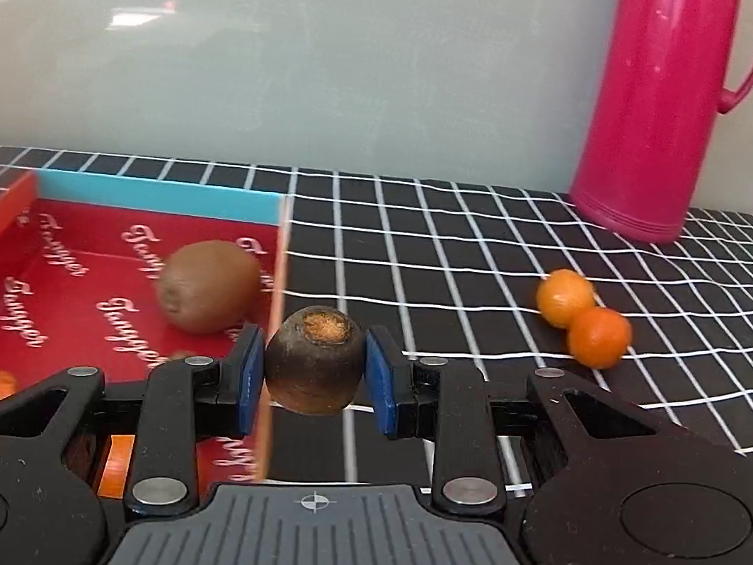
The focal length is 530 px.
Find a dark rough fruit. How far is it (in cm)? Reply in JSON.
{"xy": [313, 362], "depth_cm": 12.3}
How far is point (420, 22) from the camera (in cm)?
47.6
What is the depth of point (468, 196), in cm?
48.1
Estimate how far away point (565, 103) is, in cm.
50.5
